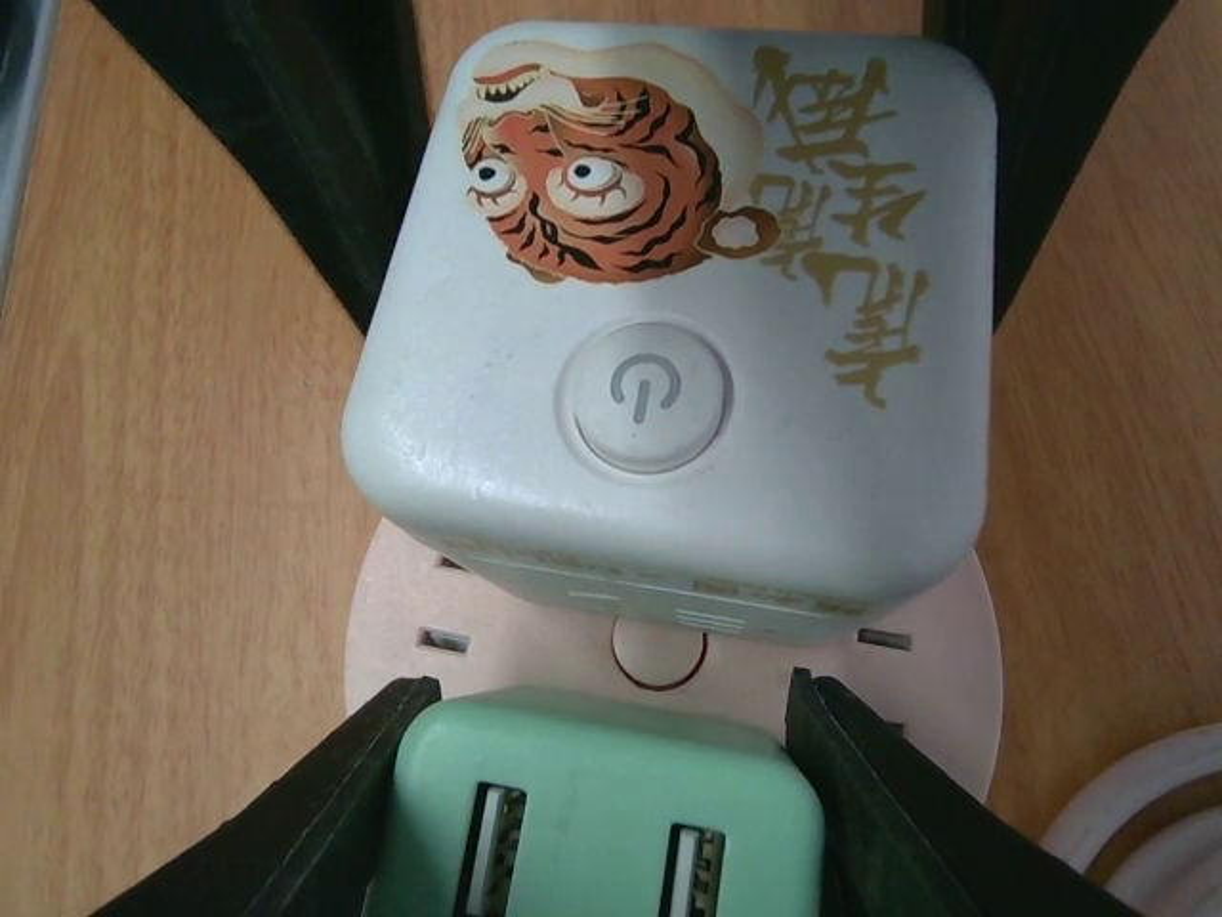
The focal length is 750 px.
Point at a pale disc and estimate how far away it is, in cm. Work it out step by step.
Pixel: (953, 671)
Edges: (355, 590), (1003, 682)
Size in pixels = √((1003 - 355)² + (682 - 590)²) = 654 px
Actual size ≈ 11.9 cm
Depth = focal length × actual size / size in pixels = 750 × 11.9 / 654 = 13.6 cm
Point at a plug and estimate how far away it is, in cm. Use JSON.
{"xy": [604, 801], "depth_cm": 6.7}
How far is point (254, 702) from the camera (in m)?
0.146
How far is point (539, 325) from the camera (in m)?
0.065
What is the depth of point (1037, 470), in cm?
14.6
